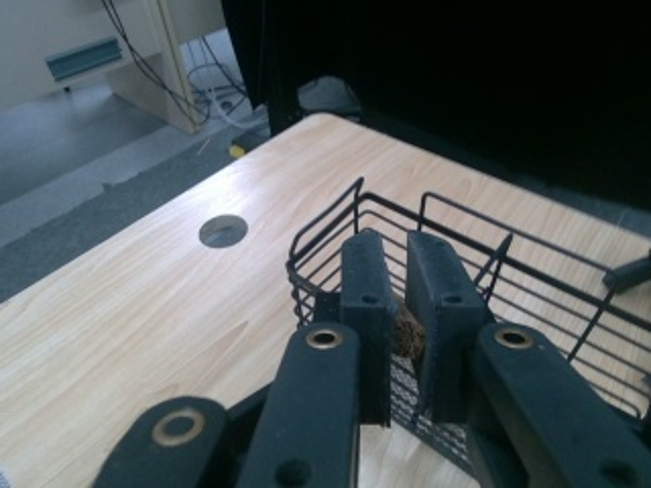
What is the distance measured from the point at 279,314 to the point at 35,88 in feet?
4.27

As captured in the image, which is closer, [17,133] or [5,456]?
[5,456]

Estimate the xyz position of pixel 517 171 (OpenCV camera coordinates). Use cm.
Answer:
(58.2, -21.8, 130.2)

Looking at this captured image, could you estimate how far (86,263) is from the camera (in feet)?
1.44

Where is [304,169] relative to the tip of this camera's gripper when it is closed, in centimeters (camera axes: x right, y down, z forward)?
(-4.1, -9.7, 42.1)

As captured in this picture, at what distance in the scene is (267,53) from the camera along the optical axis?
4.664ft

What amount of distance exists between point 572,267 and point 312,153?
0.32m

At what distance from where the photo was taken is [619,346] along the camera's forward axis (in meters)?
0.35

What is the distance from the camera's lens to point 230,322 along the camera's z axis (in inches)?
15.11

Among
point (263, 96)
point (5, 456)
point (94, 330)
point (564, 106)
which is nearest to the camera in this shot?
point (5, 456)

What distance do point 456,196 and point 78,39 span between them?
51.49 inches

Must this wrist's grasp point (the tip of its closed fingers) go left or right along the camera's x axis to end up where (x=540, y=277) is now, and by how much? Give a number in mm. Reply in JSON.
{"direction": "right", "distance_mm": 103}

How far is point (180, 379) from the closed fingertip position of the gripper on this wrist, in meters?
0.28

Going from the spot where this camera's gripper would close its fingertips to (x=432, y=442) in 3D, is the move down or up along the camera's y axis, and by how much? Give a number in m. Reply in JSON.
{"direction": "down", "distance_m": 0.127}

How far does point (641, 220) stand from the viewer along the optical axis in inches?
46.97

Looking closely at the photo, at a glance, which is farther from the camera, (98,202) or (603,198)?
(98,202)

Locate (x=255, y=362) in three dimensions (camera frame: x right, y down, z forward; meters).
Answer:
(-0.055, 0.095, 0.355)

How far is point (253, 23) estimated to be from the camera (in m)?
1.38

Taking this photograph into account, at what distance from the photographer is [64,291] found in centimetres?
41.5

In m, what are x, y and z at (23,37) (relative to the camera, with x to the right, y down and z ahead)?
(-0.805, -0.552, 1.214)

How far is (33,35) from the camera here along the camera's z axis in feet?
4.03

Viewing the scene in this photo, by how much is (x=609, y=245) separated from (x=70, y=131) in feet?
6.48

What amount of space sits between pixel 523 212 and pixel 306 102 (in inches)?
52.80

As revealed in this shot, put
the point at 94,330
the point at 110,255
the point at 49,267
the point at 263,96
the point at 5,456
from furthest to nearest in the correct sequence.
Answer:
the point at 263,96
the point at 49,267
the point at 110,255
the point at 94,330
the point at 5,456

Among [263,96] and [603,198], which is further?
[263,96]

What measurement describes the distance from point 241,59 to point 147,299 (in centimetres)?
125.0

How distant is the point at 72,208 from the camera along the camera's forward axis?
1.49 metres
